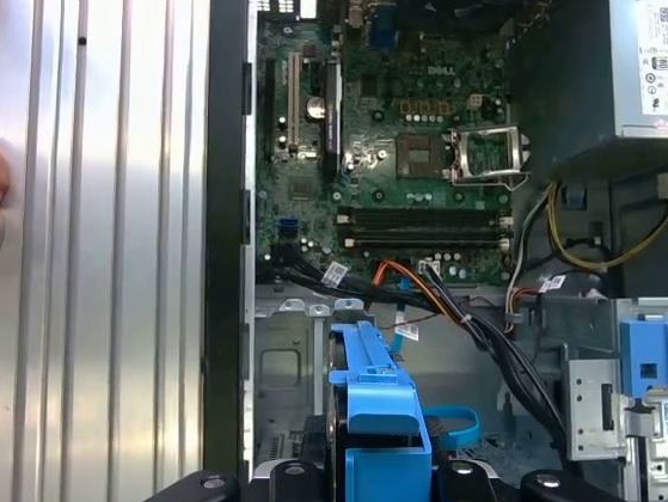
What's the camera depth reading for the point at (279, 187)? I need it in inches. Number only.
16.8

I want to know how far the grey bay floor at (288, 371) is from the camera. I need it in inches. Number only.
16.9

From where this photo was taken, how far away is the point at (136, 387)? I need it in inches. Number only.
16.5

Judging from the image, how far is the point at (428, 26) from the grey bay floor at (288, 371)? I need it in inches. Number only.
12.8

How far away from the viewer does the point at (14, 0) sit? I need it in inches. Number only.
17.5

